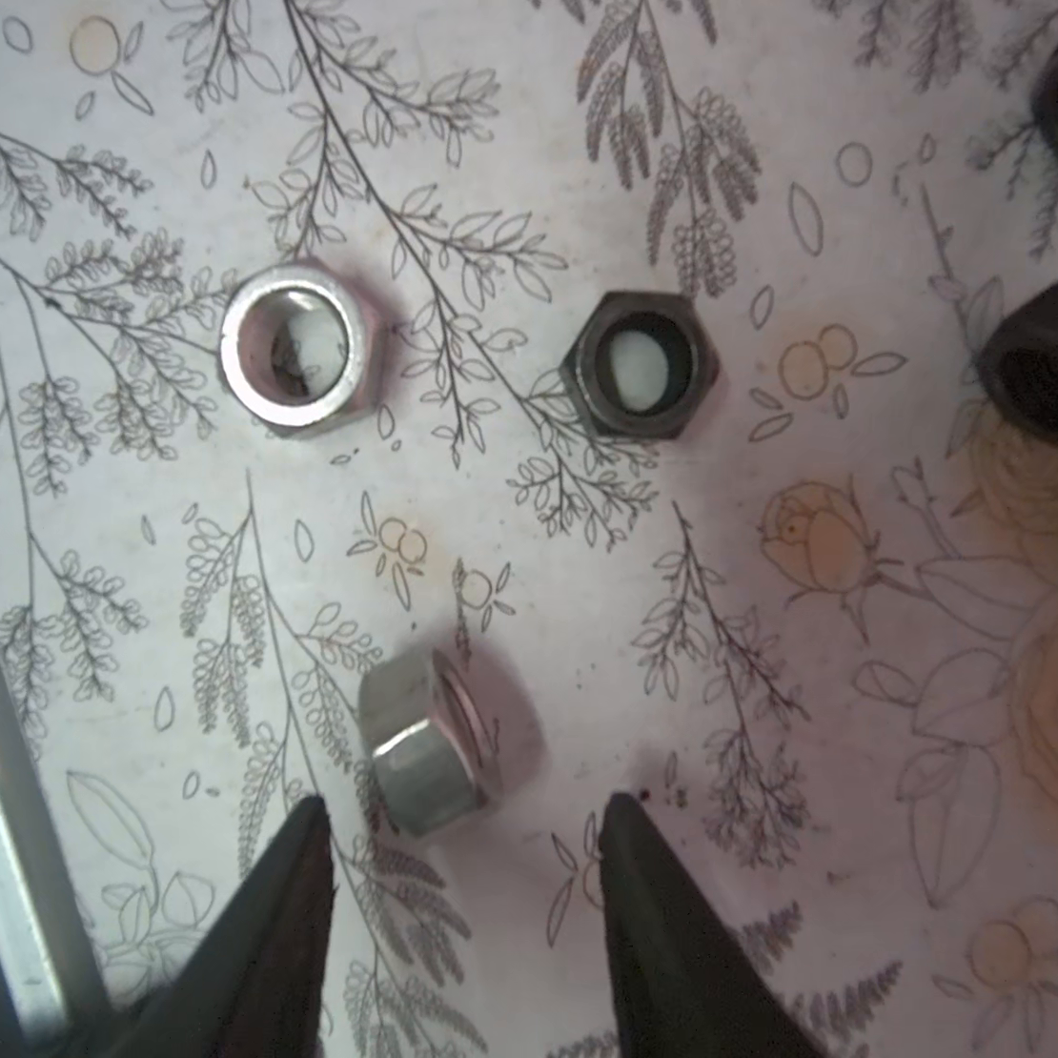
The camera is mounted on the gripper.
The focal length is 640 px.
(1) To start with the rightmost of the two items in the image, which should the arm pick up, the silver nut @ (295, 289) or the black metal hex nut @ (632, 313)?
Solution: the black metal hex nut
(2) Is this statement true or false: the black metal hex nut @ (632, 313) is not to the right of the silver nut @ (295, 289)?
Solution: false
